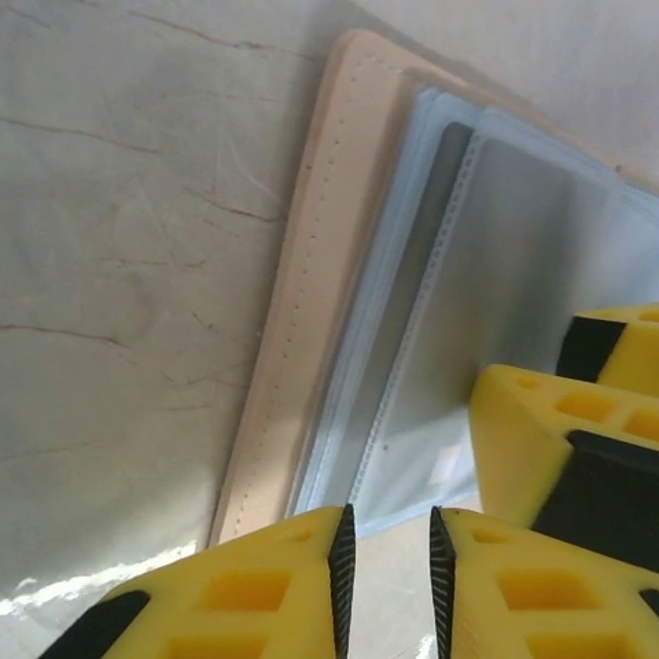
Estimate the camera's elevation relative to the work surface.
7.4 centimeters.
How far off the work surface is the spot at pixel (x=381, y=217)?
0.0 centimeters.
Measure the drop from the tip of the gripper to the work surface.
2.8 centimeters.
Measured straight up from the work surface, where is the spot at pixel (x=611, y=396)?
3.9 centimeters.
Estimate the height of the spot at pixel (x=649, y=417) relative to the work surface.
4.7 centimeters.
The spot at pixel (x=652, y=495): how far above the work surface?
5.7 centimeters.
